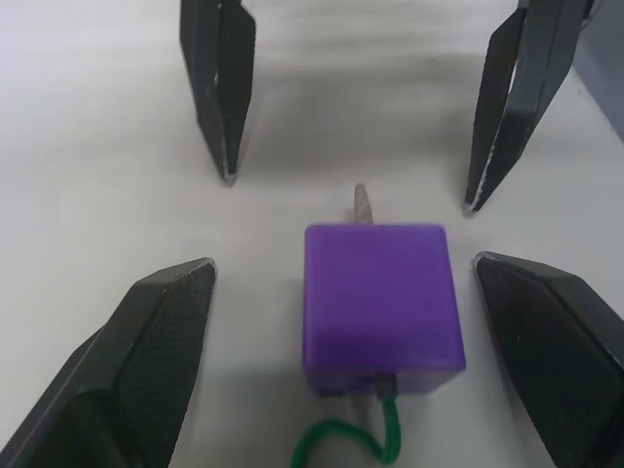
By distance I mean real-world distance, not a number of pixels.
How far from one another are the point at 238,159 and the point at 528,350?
0.304 feet

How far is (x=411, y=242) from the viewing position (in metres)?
0.077

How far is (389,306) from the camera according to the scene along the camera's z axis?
0.231 feet

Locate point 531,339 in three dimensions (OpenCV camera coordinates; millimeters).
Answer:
(43, 21, 74)

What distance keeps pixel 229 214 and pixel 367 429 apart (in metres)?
0.066

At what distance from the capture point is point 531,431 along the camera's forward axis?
0.260 ft

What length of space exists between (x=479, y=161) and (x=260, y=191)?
0.061 m

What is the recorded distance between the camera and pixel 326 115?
12.8 cm

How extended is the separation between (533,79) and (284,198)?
0.070 meters

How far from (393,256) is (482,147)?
46 mm

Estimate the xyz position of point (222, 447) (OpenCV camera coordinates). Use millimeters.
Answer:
(-19, 44, 79)

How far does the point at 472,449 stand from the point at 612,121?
0.112 m

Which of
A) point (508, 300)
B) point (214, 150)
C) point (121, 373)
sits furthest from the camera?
point (214, 150)

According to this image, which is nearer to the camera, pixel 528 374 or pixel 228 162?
pixel 528 374

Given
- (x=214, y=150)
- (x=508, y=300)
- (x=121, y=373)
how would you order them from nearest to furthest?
(x=121, y=373) < (x=508, y=300) < (x=214, y=150)

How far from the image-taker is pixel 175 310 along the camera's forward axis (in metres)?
0.075

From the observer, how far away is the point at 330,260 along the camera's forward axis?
0.248 ft

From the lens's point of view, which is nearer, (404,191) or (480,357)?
(480,357)

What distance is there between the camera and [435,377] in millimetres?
70

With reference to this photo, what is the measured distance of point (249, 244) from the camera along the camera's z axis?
0.105 meters

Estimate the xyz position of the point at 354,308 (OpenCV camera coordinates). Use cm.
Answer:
(0.8, 1.4, 7.0)

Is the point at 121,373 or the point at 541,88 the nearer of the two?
the point at 121,373

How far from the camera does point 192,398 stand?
0.277 ft
